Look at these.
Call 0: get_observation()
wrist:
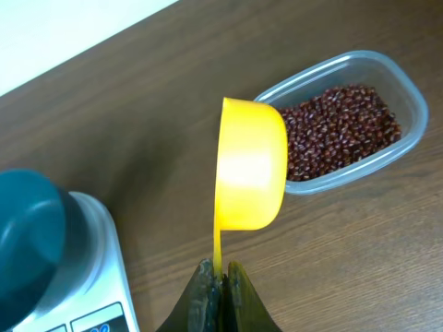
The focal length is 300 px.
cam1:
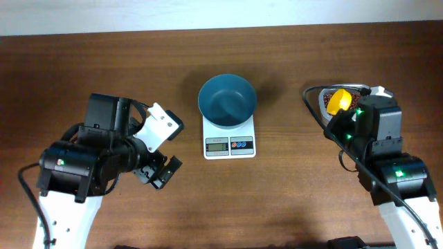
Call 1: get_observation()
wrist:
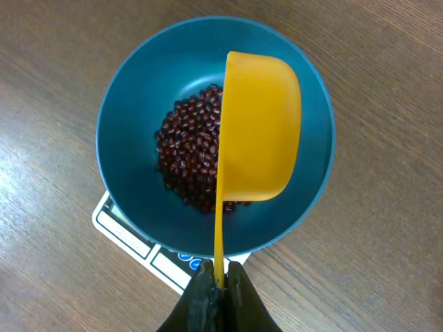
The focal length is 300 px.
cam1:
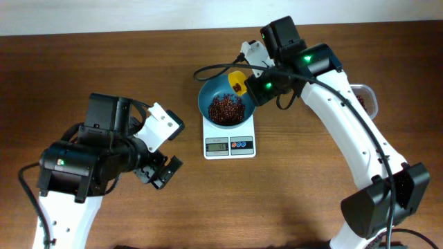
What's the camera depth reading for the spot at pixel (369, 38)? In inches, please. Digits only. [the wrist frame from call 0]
15.2

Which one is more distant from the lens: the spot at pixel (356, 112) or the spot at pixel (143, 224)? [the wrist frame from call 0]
spot at pixel (143, 224)

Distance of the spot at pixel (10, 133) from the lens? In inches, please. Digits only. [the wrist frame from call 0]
20.1

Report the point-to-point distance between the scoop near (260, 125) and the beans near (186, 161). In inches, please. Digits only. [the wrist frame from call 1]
6.4

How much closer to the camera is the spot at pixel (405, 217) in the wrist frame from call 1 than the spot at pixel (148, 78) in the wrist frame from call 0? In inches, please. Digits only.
7.2

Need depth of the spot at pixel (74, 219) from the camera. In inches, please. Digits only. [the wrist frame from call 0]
12.2

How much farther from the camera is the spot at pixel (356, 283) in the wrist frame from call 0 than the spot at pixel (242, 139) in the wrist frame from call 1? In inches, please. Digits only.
7.3

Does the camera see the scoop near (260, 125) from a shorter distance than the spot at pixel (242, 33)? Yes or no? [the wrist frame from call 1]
Yes

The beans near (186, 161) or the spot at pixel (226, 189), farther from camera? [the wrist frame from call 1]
beans near (186, 161)

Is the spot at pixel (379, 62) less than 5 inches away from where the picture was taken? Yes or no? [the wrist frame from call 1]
No

